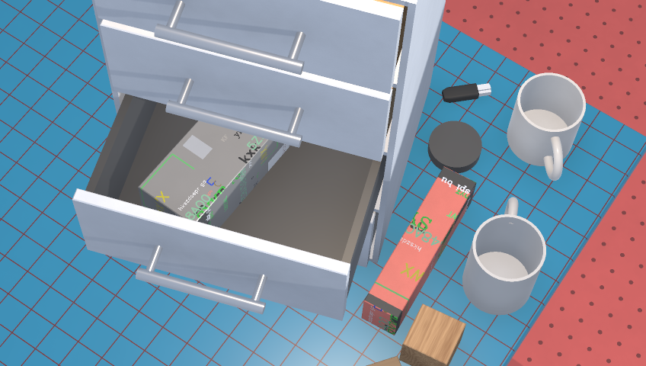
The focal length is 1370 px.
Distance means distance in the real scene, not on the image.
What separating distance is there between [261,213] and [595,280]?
3.926 ft

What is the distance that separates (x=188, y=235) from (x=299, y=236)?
0.15 meters

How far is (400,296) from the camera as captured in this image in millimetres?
1389

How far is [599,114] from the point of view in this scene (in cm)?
155.0

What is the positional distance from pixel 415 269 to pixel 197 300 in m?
0.23

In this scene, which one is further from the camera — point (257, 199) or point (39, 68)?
point (39, 68)

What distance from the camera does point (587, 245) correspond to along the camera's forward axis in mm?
2431

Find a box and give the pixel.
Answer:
[418, 251]

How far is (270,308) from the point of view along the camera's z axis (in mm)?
1433

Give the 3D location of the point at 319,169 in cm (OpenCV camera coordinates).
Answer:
(-0.3, -1.3, 136.4)

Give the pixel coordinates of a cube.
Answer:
(432, 338)

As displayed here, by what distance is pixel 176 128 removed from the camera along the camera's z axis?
4.531 feet

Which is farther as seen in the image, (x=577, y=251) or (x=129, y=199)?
(x=577, y=251)

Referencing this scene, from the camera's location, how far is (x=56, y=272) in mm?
1445

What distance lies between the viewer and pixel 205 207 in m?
1.27

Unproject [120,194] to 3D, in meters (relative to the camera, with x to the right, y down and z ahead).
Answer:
(-0.199, 0.011, 1.346)

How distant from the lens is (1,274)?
1443mm

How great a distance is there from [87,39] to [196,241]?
1.460 feet
